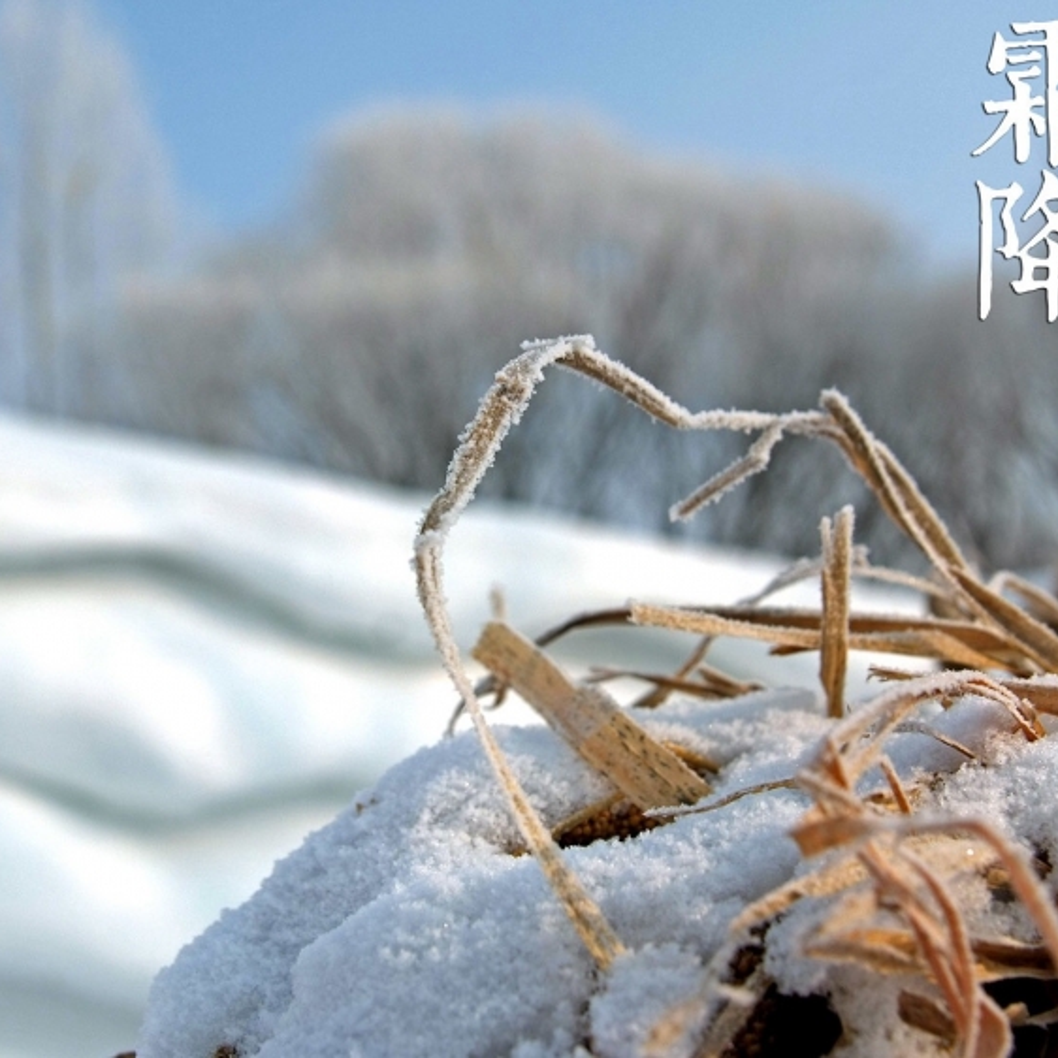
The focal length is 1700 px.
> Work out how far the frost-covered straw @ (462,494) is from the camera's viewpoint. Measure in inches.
About 12.8 in.
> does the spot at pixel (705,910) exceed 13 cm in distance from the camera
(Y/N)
Y
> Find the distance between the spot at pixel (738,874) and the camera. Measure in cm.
Around 30.8 cm.
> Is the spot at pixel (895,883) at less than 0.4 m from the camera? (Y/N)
Y
